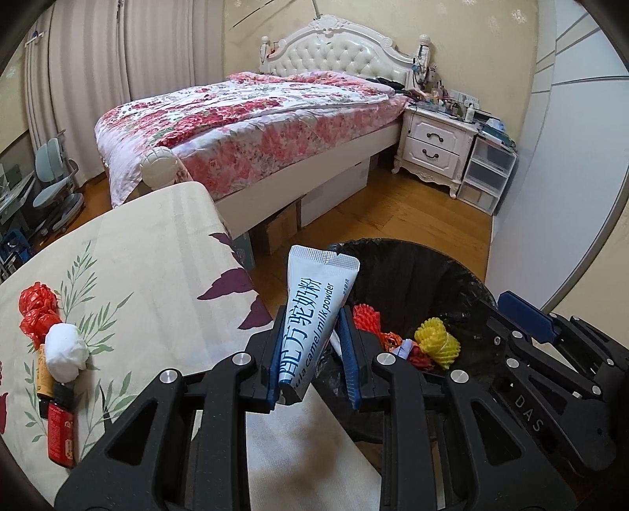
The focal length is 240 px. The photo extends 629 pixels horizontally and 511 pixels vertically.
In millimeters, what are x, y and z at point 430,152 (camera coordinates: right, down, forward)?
(825, -729, 1492)

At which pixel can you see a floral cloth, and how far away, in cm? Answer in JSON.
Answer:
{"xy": [157, 256], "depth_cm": 20.9}

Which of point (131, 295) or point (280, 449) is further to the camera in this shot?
point (131, 295)

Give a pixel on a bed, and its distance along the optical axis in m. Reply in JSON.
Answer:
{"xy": [252, 118], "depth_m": 0.667}

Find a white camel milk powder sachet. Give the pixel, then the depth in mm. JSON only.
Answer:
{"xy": [315, 315], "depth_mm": 103}

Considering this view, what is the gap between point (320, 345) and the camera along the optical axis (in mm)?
96

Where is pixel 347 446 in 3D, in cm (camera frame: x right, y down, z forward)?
(2.0, 11.9, 11.4)

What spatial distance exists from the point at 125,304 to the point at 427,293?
1.237ft

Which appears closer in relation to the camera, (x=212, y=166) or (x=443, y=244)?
(x=212, y=166)

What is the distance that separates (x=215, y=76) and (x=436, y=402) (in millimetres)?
3517

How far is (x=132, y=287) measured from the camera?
0.18 metres

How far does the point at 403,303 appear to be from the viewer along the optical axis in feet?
1.12

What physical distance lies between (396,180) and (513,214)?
94.3 cm

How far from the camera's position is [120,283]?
180 millimetres

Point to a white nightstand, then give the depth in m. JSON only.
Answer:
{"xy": [436, 146], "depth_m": 1.435}

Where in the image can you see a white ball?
(65, 352)

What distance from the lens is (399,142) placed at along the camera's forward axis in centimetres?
160.9

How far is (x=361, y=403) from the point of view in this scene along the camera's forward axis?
0.207 feet

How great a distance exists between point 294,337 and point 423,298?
0.30 metres

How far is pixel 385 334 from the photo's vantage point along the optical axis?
309 mm

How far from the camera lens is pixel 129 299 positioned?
168mm

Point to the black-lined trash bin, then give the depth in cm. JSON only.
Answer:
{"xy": [413, 271], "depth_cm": 33.9}

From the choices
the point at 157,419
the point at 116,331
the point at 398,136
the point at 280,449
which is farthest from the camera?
the point at 398,136
